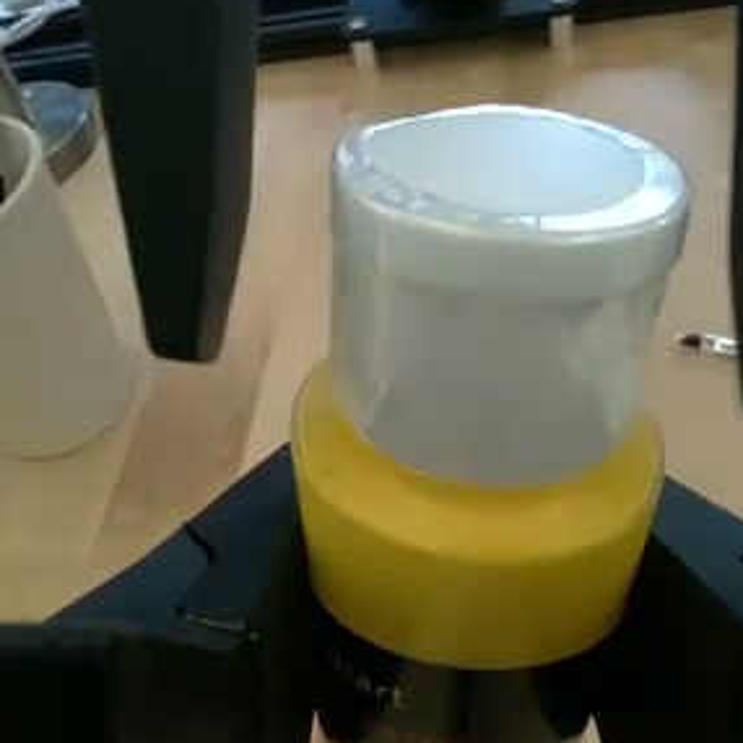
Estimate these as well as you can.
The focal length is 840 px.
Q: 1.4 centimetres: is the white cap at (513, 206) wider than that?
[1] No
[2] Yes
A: [2]
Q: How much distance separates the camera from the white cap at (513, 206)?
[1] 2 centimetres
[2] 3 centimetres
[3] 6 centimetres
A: [3]
